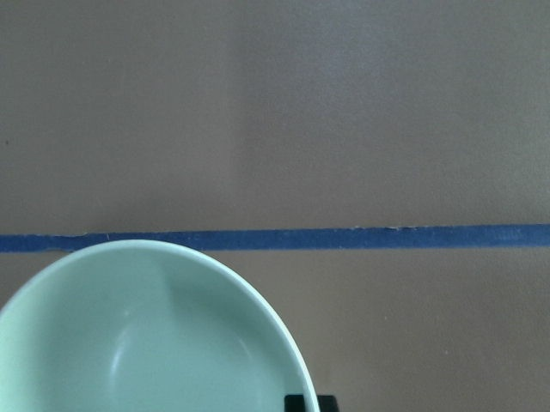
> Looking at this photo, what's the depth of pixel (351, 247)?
Around 0.19 m.
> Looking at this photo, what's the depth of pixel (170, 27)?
Around 0.22 m.
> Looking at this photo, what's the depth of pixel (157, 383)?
Around 0.18 m.
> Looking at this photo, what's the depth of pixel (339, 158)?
Around 0.19 m.
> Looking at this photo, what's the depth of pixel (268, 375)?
Around 0.18 m.
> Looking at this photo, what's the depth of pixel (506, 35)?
Around 0.19 m.
